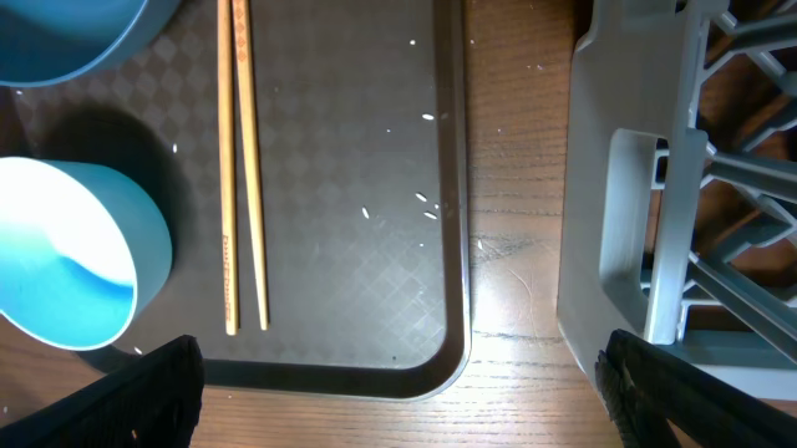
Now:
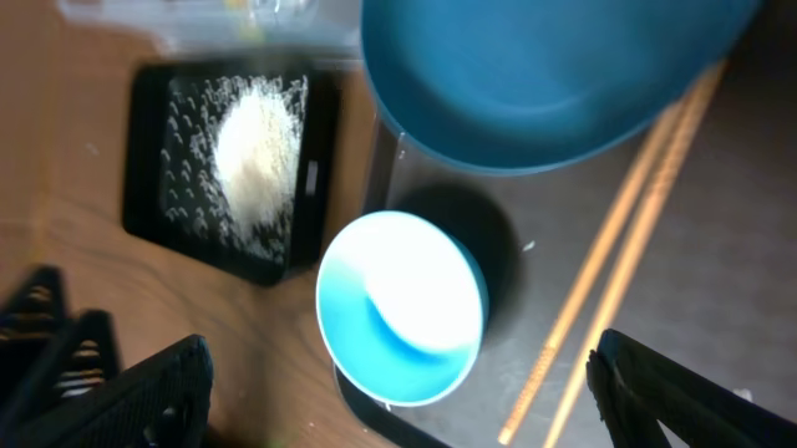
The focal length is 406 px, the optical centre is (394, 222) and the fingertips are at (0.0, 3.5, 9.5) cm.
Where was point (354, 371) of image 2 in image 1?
[60, 336]
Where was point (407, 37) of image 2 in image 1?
out of view
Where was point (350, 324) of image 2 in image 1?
[47, 291]
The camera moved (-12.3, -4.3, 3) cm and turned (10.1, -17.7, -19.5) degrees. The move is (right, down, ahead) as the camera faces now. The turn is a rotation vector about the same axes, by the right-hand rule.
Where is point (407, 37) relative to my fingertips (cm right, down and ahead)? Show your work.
Match in image 1: out of view, so can't triangulate
Estimated depth ≈ 27.2 cm
Right of the camera = (x - centre x) · depth / focal length = (407 - 394) · 27.2 / 406 = 0.9 cm
Down from the camera = (y - centre y) · depth / focal length = (37 - 222) · 27.2 / 406 = -12.4 cm
From the fingertips = (right, down, depth) - fingertips = (0.9, -12.4, 27.2) - (0.0, 3.5, 9.5) = (0.9, -15.9, 17.7) cm
Between the fingers? no
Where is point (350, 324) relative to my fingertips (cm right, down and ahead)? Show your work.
Match in image 1: (47, 291)
Lens distortion: small
Corrected for the turn = (47, 291) rotated by (-10.1, 17.7, 19.5) degrees = (204, 263)
Parallax in x = 204 - 350 = -146 px
Pixels from centre = 204 - 394 = -190 px
Depth = (focal length · move right - pixels from centre · move ahead) / parallax = (406 · (-12.3) - (-190) · 3) / (-146) = (-4993.8 - (-570)) / (-146) = -4423.8 / (-146) = 30.3 cm
Right of the camera = (x - centre x) · depth / focal length = (350 - 394) · 30.3 / 406 = -3.3 cm
Down from the camera = (y - centre y) · depth / focal length = (324 - 222) · 30.3 / 406 = 7.6 cm
From the fingertips = (right, down, depth) - fingertips = (-3.3, 7.6, 30.3) - (0.0, 3.5, 9.5) = (-3.3, 4.1, 20.8) cm
Between the fingers? no
